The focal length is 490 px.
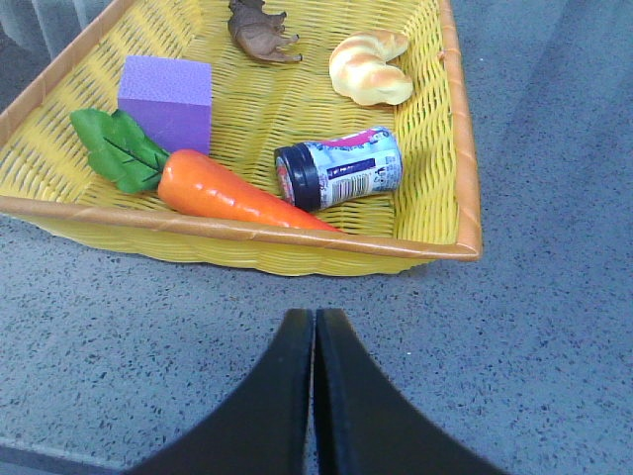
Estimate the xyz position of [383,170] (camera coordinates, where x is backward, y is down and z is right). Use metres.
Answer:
(-0.331, -0.038, 0.048)

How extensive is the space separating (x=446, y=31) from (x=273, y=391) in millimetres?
415

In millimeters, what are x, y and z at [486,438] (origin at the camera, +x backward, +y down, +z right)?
(-262, 113, 92)

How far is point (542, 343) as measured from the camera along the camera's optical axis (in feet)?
0.986

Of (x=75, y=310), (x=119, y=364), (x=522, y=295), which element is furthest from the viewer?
(x=522, y=295)

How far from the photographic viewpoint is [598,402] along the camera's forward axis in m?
0.278

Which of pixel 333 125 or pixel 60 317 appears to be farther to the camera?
pixel 333 125

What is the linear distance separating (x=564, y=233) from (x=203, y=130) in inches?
10.81

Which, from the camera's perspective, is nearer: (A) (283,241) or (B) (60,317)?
(A) (283,241)

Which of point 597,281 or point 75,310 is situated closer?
point 75,310

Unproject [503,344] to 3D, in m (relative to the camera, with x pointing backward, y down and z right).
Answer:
(-0.299, 0.072, 0.116)

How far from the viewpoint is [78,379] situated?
271mm

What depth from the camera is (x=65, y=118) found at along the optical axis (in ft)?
1.095

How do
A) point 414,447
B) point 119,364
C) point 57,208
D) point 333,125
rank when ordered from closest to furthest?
point 414,447 < point 57,208 < point 119,364 < point 333,125

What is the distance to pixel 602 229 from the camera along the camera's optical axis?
36.8 centimetres

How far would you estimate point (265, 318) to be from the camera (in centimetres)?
30.2

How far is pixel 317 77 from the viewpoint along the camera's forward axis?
0.477 meters

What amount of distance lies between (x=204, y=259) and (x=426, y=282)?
0.146 meters

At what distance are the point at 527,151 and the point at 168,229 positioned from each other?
1.061 ft

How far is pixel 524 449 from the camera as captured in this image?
25.9 centimetres

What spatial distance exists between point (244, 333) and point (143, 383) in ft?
0.201

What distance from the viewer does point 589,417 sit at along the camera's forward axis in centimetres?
27.2

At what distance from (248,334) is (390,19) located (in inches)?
15.25
